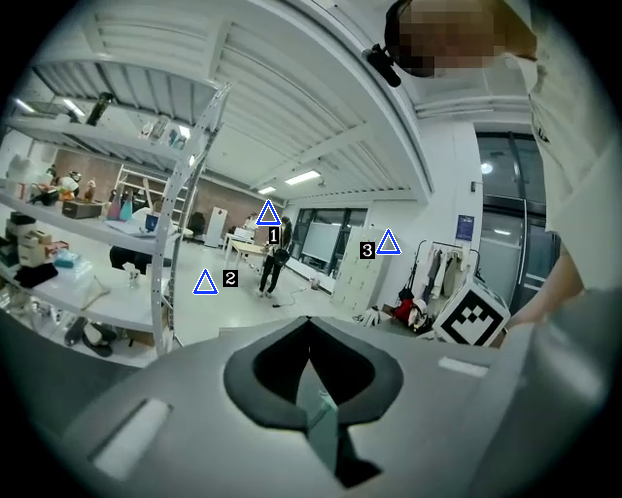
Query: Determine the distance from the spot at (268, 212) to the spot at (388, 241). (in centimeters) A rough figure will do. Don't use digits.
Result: four hundred seventy-seven centimetres
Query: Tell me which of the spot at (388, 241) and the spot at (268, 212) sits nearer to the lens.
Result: the spot at (388, 241)
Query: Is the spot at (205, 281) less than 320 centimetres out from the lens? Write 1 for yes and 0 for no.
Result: 1
